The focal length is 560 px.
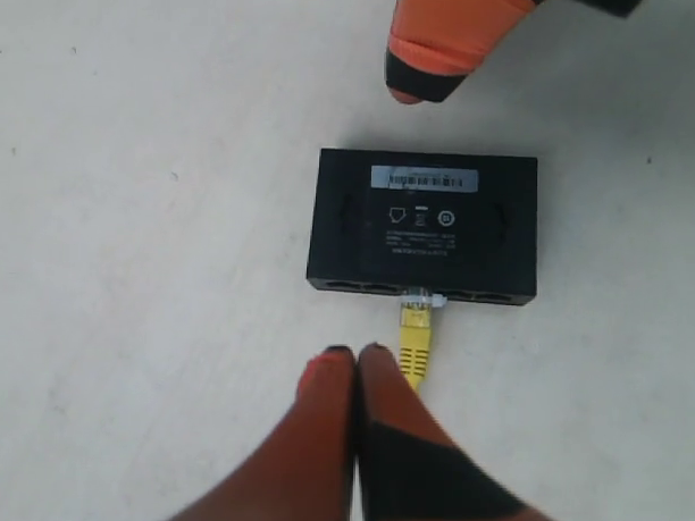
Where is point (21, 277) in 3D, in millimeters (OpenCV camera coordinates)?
(-137, 7, 239)

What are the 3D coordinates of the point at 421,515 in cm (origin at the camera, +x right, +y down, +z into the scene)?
(0.8, 2.8, 6.3)

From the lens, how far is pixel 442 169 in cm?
20.4

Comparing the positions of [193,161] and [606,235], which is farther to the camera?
[193,161]

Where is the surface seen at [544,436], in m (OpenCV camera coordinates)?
(0.071, 0.063, 0.205)

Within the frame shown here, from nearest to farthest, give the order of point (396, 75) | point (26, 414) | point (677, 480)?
point (396, 75) < point (677, 480) < point (26, 414)

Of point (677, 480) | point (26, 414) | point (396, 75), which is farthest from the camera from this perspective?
point (26, 414)

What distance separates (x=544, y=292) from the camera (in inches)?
8.51

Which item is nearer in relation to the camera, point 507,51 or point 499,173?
point 499,173

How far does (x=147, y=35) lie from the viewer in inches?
10.22

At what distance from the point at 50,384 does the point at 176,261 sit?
6.8cm

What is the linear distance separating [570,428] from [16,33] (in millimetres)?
299

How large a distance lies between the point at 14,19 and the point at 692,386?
0.33 m

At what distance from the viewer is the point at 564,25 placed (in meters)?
0.24

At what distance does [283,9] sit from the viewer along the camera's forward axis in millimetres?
256

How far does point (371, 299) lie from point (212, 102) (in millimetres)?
114

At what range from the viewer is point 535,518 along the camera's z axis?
0.06 metres

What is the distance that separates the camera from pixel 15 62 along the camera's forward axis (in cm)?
26.4

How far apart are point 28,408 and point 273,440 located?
187 mm

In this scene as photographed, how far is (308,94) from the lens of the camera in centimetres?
24.5

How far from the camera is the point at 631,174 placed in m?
0.22

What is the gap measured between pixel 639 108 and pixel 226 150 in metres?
0.17

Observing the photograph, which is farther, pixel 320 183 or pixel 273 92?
pixel 273 92
